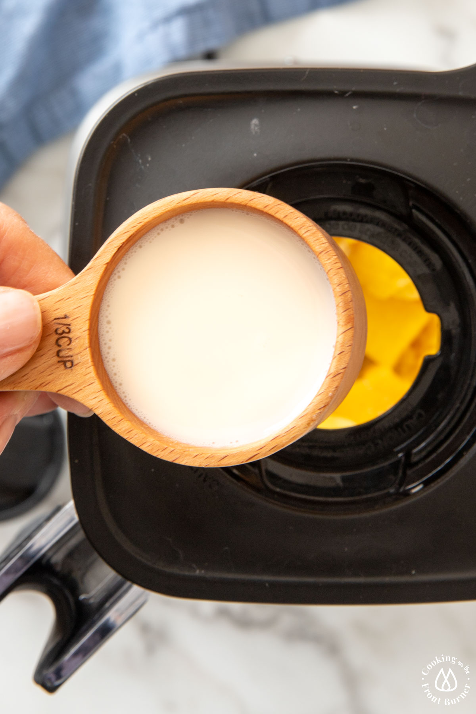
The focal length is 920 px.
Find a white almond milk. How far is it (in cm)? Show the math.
Location: (218, 328)
Edge pixels: (148, 422), (289, 229)
Span in pixels = sqrt((289 - 148)^2 + (422 - 229)^2) = 239 px
Physical span: about 5.7 cm
Distance from the camera = focal length * physical span / span in pixels = 920 * 5.7 / 239 = 21.9 cm
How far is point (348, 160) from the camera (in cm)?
24.0
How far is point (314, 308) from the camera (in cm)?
21.8
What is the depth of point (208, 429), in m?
0.222
